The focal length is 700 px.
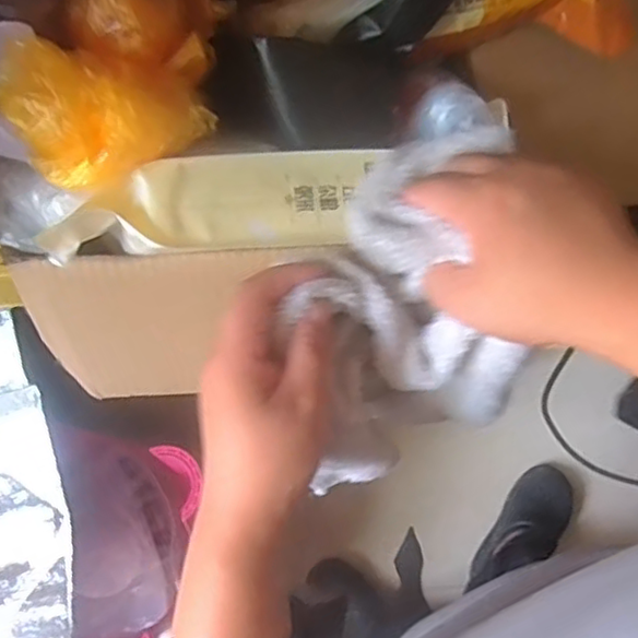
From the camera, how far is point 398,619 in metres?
1.291

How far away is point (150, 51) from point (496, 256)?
19.9cm

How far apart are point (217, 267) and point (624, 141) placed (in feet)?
0.918

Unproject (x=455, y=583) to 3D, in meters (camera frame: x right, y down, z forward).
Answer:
(0.245, 0.478, 1.243)

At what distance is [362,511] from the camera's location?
131.0 cm

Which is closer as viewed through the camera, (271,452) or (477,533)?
(271,452)

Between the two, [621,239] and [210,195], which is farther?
[210,195]

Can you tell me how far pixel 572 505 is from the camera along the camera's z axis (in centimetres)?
124.8

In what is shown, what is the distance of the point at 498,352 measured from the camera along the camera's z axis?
38.1 cm

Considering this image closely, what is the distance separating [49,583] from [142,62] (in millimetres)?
581

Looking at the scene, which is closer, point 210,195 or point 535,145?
point 210,195

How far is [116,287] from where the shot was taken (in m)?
0.444

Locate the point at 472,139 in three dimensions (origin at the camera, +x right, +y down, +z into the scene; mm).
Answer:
(83, -97, 387)

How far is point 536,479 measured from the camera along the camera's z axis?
1248 millimetres

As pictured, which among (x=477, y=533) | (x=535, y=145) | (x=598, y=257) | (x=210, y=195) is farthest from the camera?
(x=477, y=533)

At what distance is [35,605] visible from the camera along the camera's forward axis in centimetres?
70.6

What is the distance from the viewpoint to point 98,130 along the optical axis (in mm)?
344

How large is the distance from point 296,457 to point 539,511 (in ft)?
3.345

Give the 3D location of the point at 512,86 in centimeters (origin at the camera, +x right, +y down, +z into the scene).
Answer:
(13.0, -15.5, 48.0)

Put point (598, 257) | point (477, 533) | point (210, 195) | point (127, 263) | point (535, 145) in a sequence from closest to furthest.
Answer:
point (598, 257), point (210, 195), point (127, 263), point (535, 145), point (477, 533)

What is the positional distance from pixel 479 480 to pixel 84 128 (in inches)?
43.73

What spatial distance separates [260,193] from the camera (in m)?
0.387

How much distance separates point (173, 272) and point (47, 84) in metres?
0.140
